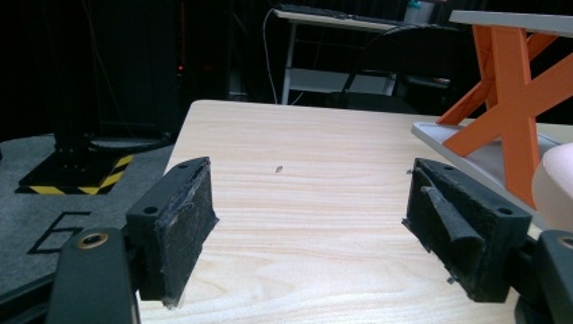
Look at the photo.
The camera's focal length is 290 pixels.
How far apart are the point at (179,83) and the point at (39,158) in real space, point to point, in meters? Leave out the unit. 0.77
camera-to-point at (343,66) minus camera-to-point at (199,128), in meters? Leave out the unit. 1.76
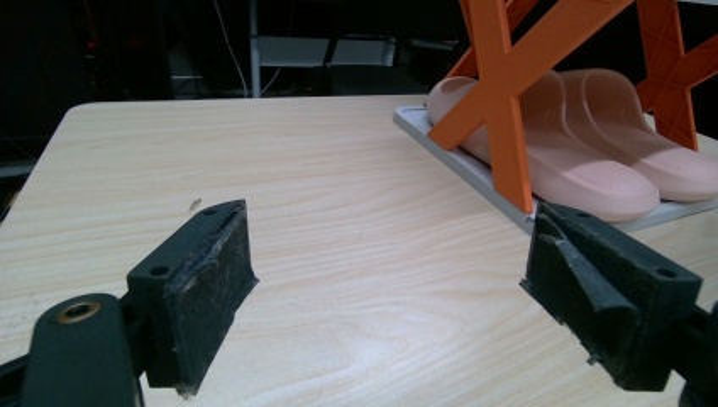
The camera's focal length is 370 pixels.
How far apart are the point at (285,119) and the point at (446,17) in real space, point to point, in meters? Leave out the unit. 0.84
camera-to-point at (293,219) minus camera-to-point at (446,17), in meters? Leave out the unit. -0.79
